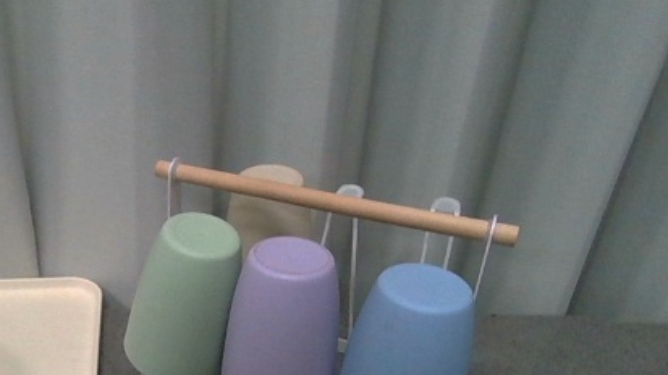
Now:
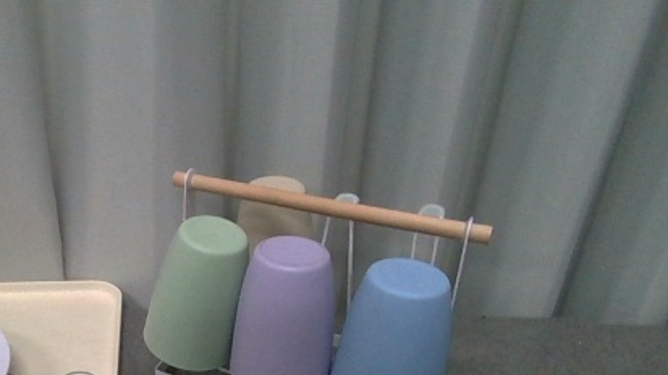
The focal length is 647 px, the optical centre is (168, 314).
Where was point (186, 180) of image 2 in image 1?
[171, 170]
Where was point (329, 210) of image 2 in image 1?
[331, 207]
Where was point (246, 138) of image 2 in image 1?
[237, 121]
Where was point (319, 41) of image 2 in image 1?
[319, 12]
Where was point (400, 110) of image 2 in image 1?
[406, 91]
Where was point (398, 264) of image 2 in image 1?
[413, 271]
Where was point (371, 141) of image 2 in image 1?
[373, 124]
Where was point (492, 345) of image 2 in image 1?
[503, 347]
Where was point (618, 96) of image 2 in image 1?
[649, 74]
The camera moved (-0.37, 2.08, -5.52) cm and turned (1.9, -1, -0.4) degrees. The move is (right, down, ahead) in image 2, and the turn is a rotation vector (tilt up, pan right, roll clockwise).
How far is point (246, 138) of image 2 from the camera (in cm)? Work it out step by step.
Same point in image 1: (237, 121)
Lens distortion: small
With the camera's turn undone = (237, 121) rotated by (-1.9, 1, 0.4) degrees = (249, 144)
Parallax in y = 144 - 138 = 6 px, too small to triangulate
Depth by eye: about 62.9 cm
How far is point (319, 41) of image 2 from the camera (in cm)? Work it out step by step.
Same point in image 1: (319, 12)
Lens distortion: small
With the camera's turn undone = (319, 12) rotated by (-1.9, 1, 0.4) degrees = (331, 38)
Parallax in x = 331 - 319 = 12 px
Pixels from centre = 331 - 168 = 163 px
Depth = (focal length * move right - pixels from centre * move ahead) / parallax = (647 * (-0.37) - 163 * (-5.52)) / 12 = (-239.39 - (-899.76)) / 12 = 660.37 / 12 = 55.0 cm
